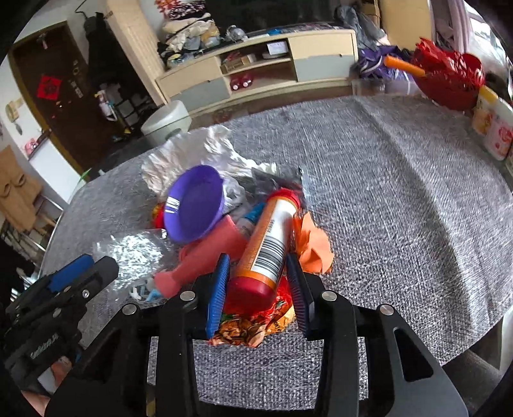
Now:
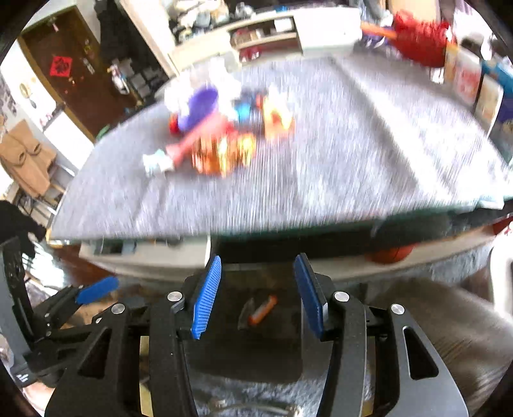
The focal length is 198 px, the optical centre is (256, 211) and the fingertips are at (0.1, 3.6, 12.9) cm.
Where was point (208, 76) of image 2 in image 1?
[203, 146]
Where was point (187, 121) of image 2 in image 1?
[177, 222]
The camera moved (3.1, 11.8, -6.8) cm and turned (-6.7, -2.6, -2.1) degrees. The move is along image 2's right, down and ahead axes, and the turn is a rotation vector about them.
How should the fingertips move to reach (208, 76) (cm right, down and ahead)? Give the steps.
In image 1: (203, 146)
Lens distortion: too large to triangulate
Estimated depth ~ 23.3 cm
Right of the camera ~ -7.0 cm
Down from the camera ~ -19.6 cm
From the fingertips = (right, down, depth) - fingertips = (-7.0, -19.6, 23.3) - (0.1, 3.6, 12.9) = (-7.1, -23.2, 10.4) cm
Is that point where the fingertips would close? no
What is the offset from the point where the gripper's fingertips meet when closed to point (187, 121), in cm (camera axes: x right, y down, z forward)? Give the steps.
In image 1: (177, 222)
Lens distortion: too large to triangulate
Estimated depth ~ 25.8 cm
Right of the camera ~ -10.1 cm
Down from the camera ~ -13.2 cm
From the fingertips = (right, down, depth) - fingertips = (-10.1, -13.2, 25.8) - (0.1, 3.6, 12.9) = (-10.2, -16.8, 12.9) cm
Is that point where the fingertips would close? no
